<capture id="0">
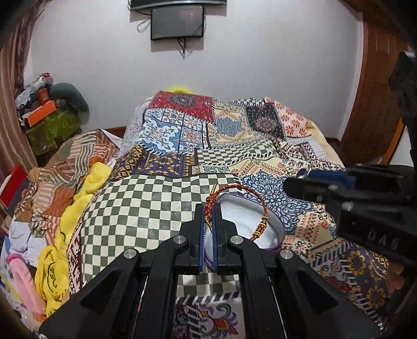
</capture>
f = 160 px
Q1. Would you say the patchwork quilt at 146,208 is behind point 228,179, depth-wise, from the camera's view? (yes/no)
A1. no

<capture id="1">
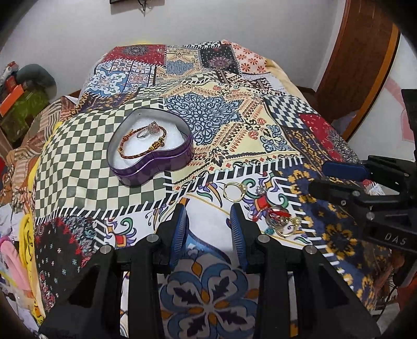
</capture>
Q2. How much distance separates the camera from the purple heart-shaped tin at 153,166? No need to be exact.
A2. 0.17 m

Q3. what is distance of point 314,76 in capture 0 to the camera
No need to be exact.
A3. 1.17 m

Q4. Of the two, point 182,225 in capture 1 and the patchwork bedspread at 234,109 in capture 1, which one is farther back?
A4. the patchwork bedspread at 234,109 in capture 1

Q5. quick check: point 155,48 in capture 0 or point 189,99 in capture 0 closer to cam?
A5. point 189,99 in capture 0

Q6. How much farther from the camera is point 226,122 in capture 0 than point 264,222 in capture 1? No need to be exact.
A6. 0.46 m

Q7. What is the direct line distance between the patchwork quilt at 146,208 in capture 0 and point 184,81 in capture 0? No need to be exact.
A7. 1.24 m

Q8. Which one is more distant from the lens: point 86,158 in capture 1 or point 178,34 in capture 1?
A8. point 178,34 in capture 1

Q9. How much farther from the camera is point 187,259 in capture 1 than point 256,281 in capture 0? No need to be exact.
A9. 0.05 m

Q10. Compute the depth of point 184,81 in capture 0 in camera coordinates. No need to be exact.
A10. 1.17 m

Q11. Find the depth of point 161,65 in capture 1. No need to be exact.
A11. 0.47 m

